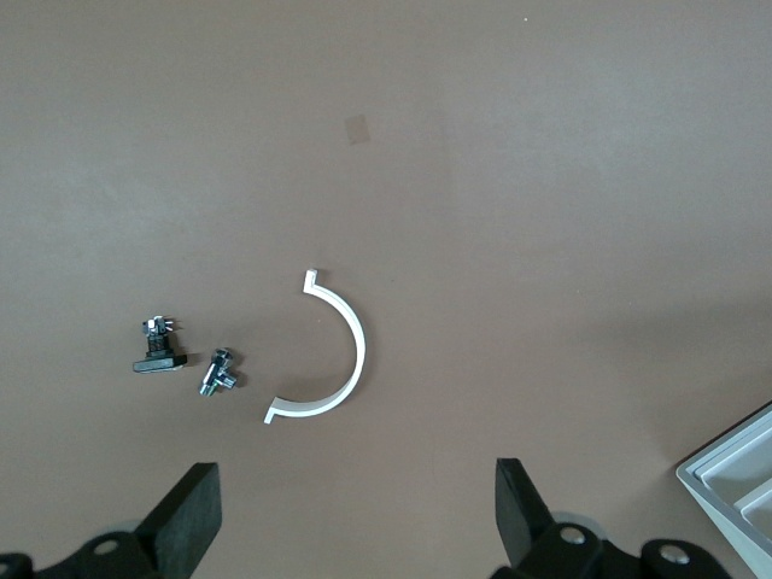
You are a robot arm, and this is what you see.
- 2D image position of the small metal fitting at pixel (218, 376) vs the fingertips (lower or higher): higher
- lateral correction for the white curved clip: left
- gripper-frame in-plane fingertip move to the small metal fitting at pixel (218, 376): 197 mm left, then 72 mm down
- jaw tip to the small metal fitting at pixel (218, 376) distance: 447 mm
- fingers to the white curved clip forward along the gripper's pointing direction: 393 mm
